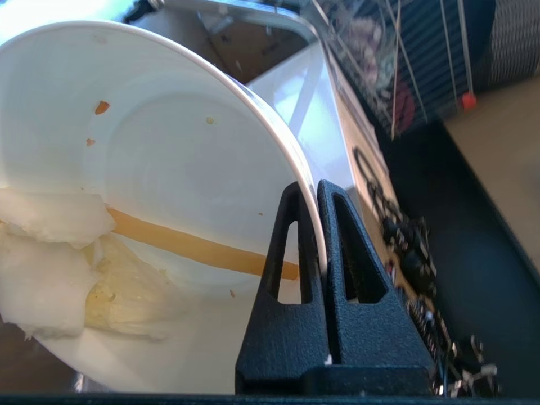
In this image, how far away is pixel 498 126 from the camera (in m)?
0.934

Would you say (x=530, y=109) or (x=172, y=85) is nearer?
(x=172, y=85)

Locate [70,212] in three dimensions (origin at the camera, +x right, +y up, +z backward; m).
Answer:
(-0.074, -0.004, -0.137)

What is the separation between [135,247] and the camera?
15.7 centimetres

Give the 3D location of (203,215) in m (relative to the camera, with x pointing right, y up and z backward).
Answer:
(-0.028, -0.005, -0.154)

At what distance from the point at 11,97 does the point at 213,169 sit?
6.7 cm

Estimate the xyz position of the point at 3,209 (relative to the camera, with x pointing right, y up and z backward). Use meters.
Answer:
(-0.086, -0.002, -0.120)

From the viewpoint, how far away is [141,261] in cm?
15.6

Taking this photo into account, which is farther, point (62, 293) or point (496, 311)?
point (496, 311)

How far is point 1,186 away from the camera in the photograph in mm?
124

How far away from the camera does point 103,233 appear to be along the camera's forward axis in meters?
0.149

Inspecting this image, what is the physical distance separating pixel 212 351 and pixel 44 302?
0.063m

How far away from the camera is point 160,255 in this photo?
0.157 m

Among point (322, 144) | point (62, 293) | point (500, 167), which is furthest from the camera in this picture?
point (500, 167)

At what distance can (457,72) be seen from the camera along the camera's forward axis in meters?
0.919

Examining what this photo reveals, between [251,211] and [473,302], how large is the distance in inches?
29.79

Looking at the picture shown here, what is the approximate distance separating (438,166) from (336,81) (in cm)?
41.5

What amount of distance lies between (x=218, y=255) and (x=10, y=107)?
0.087 m

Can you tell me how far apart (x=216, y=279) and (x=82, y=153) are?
0.074m

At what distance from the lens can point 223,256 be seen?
15.3 cm

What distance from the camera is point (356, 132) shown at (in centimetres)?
72.1

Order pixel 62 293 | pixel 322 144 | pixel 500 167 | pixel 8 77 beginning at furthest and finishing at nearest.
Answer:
1. pixel 500 167
2. pixel 322 144
3. pixel 62 293
4. pixel 8 77

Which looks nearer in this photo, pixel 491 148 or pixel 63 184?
pixel 63 184
